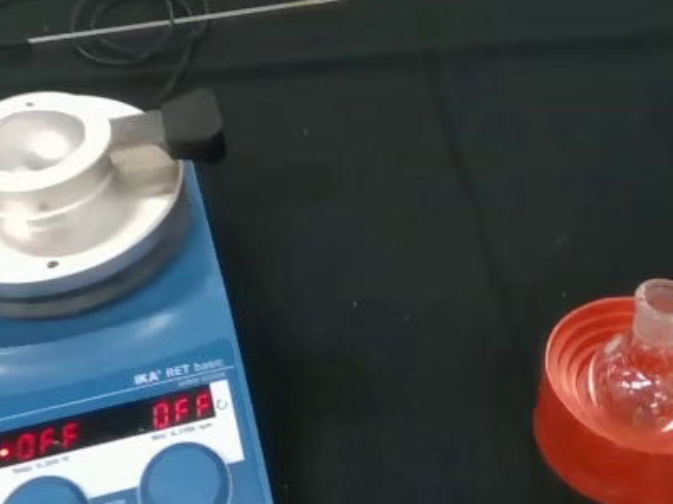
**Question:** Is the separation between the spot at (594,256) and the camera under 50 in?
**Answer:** yes

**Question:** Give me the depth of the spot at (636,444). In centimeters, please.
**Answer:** 47.0 cm

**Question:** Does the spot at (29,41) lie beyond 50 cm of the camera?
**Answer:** yes

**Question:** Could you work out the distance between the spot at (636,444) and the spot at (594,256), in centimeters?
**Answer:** 16.7 cm

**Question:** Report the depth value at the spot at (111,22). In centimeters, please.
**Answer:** 78.4 cm

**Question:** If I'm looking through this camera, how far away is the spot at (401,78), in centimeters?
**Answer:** 73.5 cm

